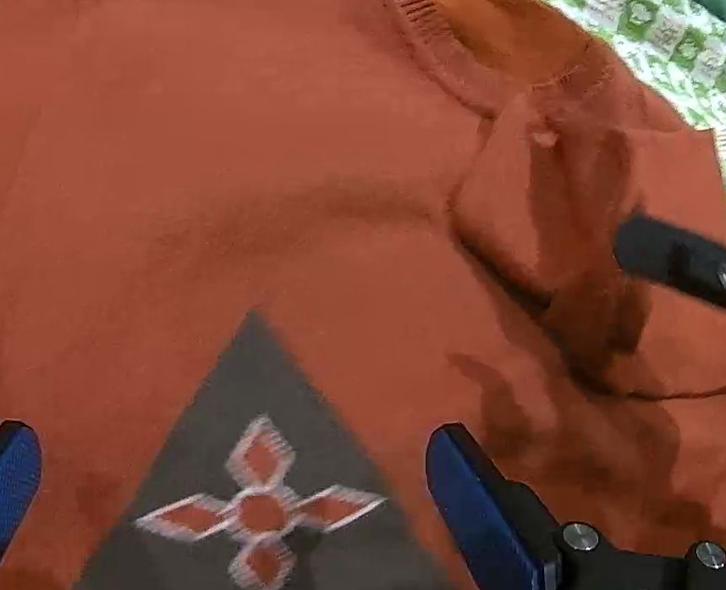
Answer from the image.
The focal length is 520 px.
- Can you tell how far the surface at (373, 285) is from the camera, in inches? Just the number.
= 7.7
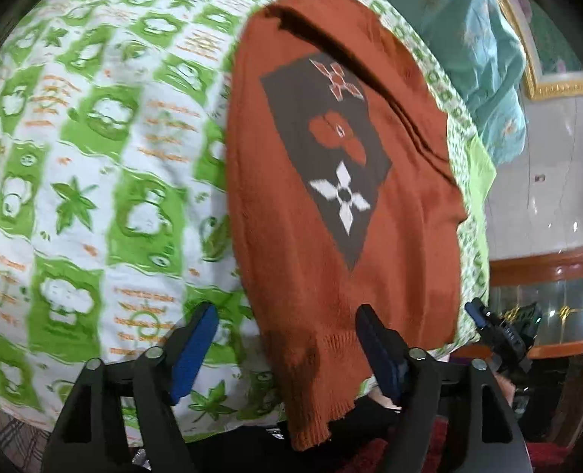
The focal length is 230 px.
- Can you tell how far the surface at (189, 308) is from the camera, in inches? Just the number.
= 3.9
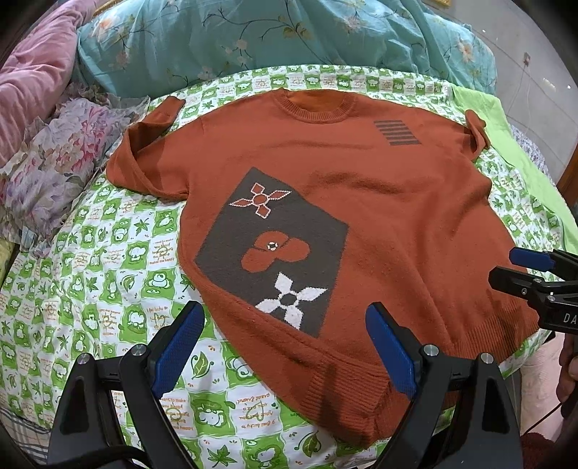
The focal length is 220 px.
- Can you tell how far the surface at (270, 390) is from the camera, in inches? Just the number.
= 6.4
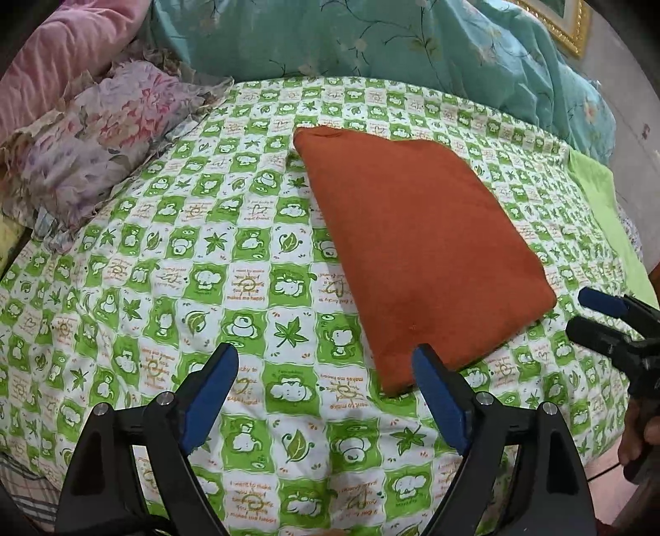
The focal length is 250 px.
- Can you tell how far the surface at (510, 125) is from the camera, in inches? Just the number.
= 15.5
